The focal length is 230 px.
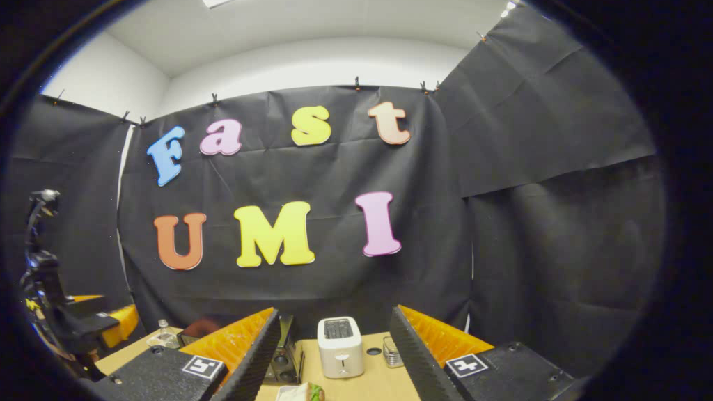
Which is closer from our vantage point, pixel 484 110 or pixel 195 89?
pixel 484 110

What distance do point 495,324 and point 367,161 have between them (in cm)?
102.3

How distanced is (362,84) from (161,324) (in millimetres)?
1561

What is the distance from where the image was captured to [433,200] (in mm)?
1025

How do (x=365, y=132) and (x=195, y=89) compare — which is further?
(x=195, y=89)

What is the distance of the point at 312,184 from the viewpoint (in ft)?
3.23

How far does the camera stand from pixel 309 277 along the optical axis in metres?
0.88

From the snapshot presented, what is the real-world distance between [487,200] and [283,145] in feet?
3.17

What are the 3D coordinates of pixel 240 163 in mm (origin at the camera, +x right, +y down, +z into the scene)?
(-536, -209, 946)

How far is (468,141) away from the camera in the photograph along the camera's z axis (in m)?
0.94

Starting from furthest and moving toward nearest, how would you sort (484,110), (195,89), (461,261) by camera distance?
(195,89)
(461,261)
(484,110)

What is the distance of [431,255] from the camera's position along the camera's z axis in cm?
96.2

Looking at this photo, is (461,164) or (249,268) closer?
(249,268)

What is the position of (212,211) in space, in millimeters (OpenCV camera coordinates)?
(-654, 45, 877)

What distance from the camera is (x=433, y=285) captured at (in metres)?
0.93

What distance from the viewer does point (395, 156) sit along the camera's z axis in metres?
1.06

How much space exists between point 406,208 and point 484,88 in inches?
29.56

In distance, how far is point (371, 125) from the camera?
1.08 meters

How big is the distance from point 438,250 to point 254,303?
2.865 ft

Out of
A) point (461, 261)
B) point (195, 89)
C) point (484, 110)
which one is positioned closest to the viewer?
point (484, 110)

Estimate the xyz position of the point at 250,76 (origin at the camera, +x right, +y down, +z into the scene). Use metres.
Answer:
(-0.707, -1.044, 1.250)

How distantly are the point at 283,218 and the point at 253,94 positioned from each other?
812 mm

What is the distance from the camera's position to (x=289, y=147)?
3.285ft
